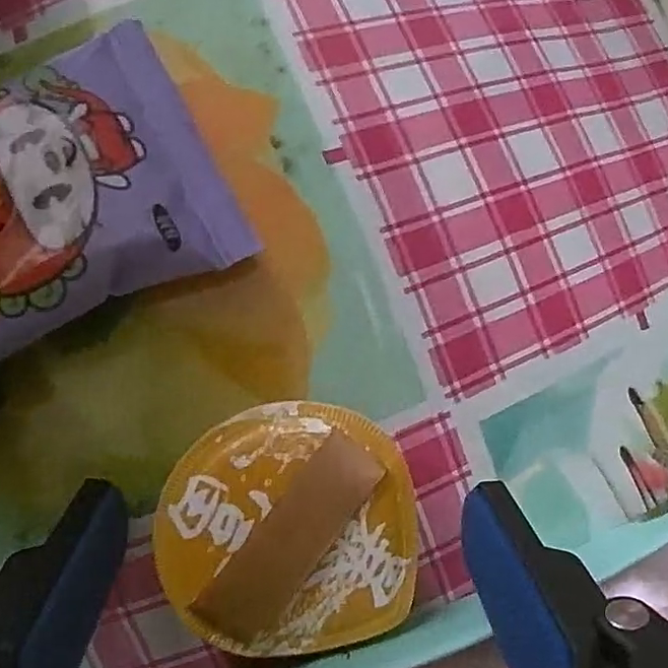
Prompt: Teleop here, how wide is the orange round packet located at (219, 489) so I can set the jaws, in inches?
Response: 1.9 in

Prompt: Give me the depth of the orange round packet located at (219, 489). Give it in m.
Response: 0.108 m

